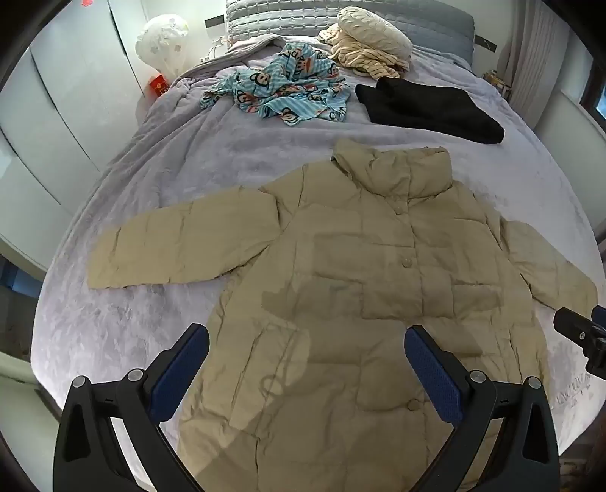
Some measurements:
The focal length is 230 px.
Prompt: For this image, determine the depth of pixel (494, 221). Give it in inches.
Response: 13.7

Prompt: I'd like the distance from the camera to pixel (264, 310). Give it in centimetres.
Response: 30.7

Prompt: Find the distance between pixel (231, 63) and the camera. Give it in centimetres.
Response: 83.9

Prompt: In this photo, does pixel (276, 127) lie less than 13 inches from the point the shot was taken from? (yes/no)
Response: no

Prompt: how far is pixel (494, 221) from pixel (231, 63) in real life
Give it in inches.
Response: 50.4

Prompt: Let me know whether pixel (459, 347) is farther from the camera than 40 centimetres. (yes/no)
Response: no

